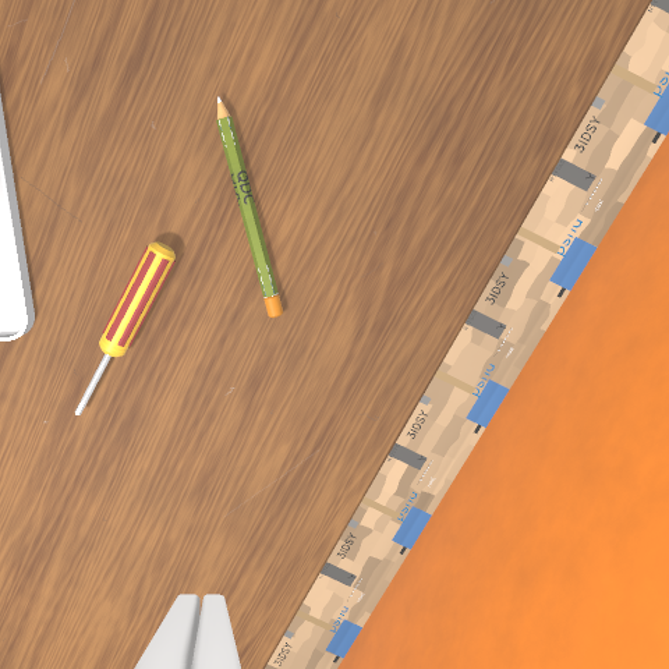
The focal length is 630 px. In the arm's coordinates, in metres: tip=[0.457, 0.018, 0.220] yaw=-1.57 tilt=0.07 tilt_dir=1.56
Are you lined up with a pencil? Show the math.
Pencil: at (248, 211)
Where the gripper would land: (288, 292)
Error right in the image ≈ -0.024 m
Error up in the image ≈ 0.049 m
Image right, in the arm's axes = (cos(yaw), sin(yaw)) = (cos(-1.57), sin(-1.57)) = (0.001, -1.000)
Image up, in the arm's axes = (-sin(yaw), cos(yaw)) = (1.000, 0.001)
Move = error right × image right + error up × image up = -0.024 × (0.001, -1.000) + 0.049 × (1.000, 0.001) = (0.049, 0.024) m
New position = tip + move = (0.457, 0.018) + (0.049, 0.024) = (0.506, 0.042) m
Length of the move = √(0.049² + 0.024²) = 0.055 m
Lined up (within 0.02 m)? 0.055 ≥ 0.02, so no
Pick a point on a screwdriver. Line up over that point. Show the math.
Screwdriver: at (133, 308)
Where the gripper would land: (288, 292)
Error right in the image ≈ -0.093 m
Error up in the image ≈ -0.010 m
Image right, in the arm's axes = (cos(yaw), sin(yaw)) = (cos(-1.57), sin(-1.57)) = (0.001, -1.000)
Image up, in the arm's axes = (-sin(yaw), cos(yaw)) = (1.000, 0.001)
Move = error right × image right + error up × image up = -0.093 × (0.001, -1.000) + (-0.010) × (1.000, 0.001) = (-0.010, 0.093) m
New position = tip + move = (0.457, 0.018) + (-0.010, 0.093) = (0.447, 0.111) m
Length of the move = √((-0.010)² + 0.093²) = 0.094 m
Lined up to begin with (within 0.02 m)? 0.094 ≥ 0.02, so no
